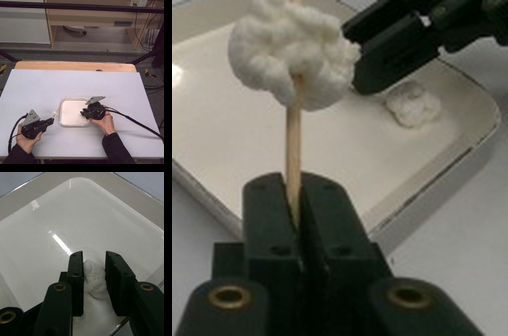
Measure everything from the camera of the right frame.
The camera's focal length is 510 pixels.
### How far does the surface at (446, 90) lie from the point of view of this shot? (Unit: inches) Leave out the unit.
10.3

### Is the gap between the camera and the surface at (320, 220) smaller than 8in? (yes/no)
Yes.

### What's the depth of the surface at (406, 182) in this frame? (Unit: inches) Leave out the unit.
8.6

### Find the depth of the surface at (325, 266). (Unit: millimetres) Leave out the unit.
78

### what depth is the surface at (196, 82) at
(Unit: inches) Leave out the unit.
9.0

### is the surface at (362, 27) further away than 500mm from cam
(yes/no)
No.

